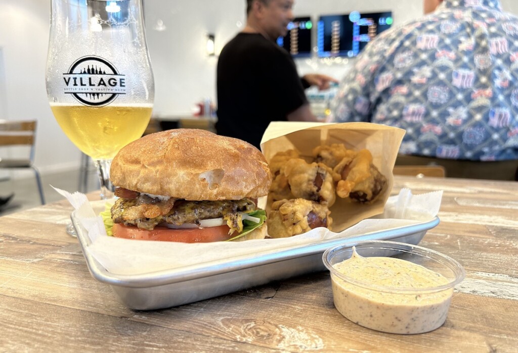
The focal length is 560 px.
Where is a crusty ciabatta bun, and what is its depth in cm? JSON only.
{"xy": [192, 166], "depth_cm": 36.4}
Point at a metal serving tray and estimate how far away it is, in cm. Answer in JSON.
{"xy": [227, 269], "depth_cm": 32.8}
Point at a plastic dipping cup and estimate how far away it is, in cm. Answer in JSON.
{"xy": [393, 295], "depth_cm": 32.1}
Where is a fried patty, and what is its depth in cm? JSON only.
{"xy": [174, 211], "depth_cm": 38.2}
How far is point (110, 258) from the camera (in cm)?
32.0
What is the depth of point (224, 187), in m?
0.37
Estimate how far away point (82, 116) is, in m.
0.45
